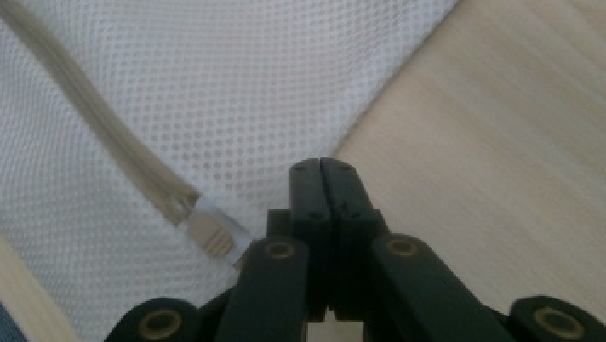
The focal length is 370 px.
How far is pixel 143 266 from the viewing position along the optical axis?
13.5cm

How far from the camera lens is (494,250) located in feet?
0.44

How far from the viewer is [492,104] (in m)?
0.14

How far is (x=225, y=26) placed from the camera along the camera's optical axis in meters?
0.15

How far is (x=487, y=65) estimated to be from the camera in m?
0.14

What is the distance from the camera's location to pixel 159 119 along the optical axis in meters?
0.14

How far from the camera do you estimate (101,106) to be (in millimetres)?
147

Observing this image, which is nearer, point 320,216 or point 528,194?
point 320,216

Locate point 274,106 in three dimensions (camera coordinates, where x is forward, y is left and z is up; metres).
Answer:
(0.146, 0.011, 0.026)

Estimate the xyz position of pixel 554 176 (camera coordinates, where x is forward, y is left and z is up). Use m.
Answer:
(0.136, -0.090, -0.002)

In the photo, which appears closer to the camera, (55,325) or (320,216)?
(320,216)

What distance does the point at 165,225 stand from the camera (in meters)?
0.14

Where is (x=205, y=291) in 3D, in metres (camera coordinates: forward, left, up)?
(0.128, 0.034, -0.042)

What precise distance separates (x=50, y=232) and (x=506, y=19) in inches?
7.83

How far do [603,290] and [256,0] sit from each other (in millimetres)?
168

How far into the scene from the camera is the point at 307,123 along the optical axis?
14.3cm

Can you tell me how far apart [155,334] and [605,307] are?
0.479ft

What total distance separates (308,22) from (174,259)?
0.11m

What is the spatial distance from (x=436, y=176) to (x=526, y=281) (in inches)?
1.83

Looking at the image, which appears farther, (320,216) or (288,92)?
(288,92)

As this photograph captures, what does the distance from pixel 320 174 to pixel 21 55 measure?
151mm
